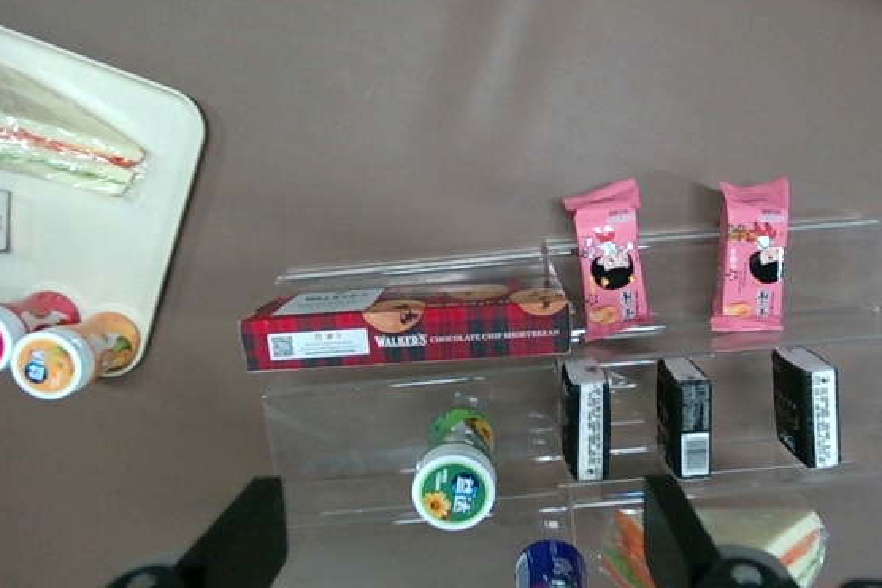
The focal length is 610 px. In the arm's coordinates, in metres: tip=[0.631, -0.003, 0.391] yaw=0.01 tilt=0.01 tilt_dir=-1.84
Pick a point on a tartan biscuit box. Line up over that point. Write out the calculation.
Tartan biscuit box: pixel (408, 324)
Going straight down, the gripper lands at: (501, 269)
Gap right in the picture ≈ -0.065 m
Gap up in the picture ≈ -0.024 m
Picture right, in the arm's axes = (cos(yaw), sin(yaw)) = (cos(0.01), sin(0.01)) = (1.000, 0.010)
Picture up, in the arm's axes = (-sin(yaw), cos(yaw)) = (-0.010, 1.000)
Move = gap right * picture right + gap up * picture up = -0.065 * (1.000, 0.010) + (-0.024) * (-0.010, 1.000) = (-0.065, -0.025) m
Goal = tip + move = (0.631, -0.003) + (-0.065, -0.025) = (0.566, -0.028) m
Distance to move = sqrt((-0.065)^2 + (-0.025)^2) = 0.070 m
Lined up to begin with (within 0.02 m)? 0.070 >= 0.02, so no
